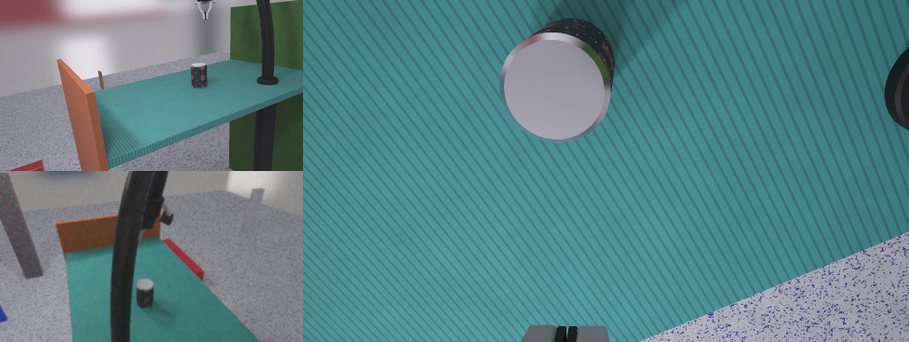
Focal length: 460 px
<question>Next, the distance between point (x=411, y=231) and the can @ (x=559, y=81).
A) 16.1 inches B) 10.9 inches C) 7.4 inches</question>
<answer>B</answer>
<question>Can you tell me which is farther away, the can @ (x=559, y=81) or point (x=690, y=243)?
A) the can @ (x=559, y=81) B) point (x=690, y=243)</question>
<answer>B</answer>
<question>Please report the distance between the lens and point (x=847, y=142).
A) 7.8 inches B) 16.5 inches C) 3.7 inches</question>
<answer>B</answer>
<question>If I drew a straight line from point (x=791, y=269) to point (x=847, y=142), how long would it be?
A) 8.8 inches B) 5.7 inches</question>
<answer>B</answer>
<question>Tell me how far it is between point (x=690, y=243) and point (x=622, y=31).
A) 13.5 inches B) 5.5 inches C) 8.6 inches</question>
<answer>C</answer>
<question>Distance from camera: which is greater, point (x=411, y=231) or point (x=884, y=266)?
A) point (x=411, y=231) B) point (x=884, y=266)</question>
<answer>B</answer>
<question>I'd like the distance from the camera to point (x=397, y=153).
A) 34.2 inches B) 8.9 inches C) 17.4 inches</question>
<answer>C</answer>
